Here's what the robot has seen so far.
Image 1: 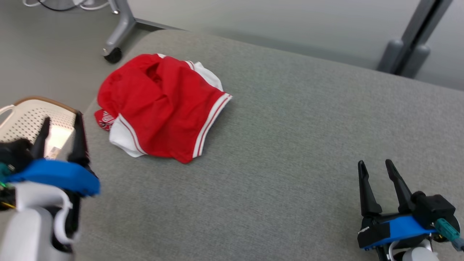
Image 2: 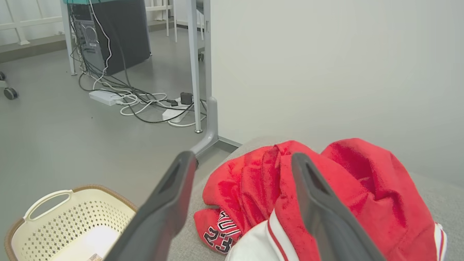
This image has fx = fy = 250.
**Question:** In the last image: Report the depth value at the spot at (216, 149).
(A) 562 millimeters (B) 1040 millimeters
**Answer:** (B) 1040 millimeters

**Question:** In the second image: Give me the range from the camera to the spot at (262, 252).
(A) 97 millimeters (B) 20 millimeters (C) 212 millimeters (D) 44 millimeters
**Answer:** (C) 212 millimeters

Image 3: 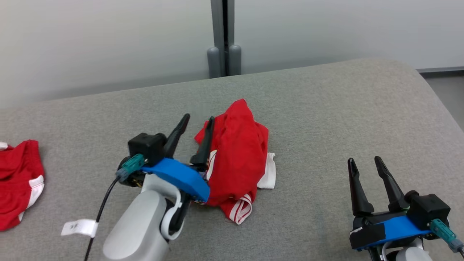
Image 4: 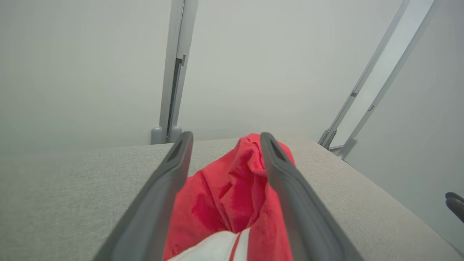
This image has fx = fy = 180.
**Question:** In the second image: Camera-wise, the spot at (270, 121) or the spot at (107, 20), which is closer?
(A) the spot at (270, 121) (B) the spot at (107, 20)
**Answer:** (A) the spot at (270, 121)

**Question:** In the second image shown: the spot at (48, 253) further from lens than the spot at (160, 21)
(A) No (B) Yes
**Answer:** (A) No

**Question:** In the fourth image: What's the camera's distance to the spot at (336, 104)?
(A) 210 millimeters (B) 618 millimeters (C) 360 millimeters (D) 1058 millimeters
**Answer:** (D) 1058 millimeters

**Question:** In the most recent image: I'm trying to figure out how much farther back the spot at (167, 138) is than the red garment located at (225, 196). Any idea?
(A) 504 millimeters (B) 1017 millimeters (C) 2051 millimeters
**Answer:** (A) 504 millimeters

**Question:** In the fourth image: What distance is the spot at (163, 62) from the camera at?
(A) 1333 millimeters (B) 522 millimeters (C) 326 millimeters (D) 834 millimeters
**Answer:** (B) 522 millimeters

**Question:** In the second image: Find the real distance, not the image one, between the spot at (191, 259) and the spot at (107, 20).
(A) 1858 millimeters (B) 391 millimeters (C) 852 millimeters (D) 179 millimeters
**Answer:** (A) 1858 millimeters

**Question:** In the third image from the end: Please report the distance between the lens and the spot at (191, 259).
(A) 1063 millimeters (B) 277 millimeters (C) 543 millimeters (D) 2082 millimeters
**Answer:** (B) 277 millimeters

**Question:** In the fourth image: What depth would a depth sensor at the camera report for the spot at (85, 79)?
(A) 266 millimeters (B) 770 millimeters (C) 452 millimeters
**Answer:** (C) 452 millimeters

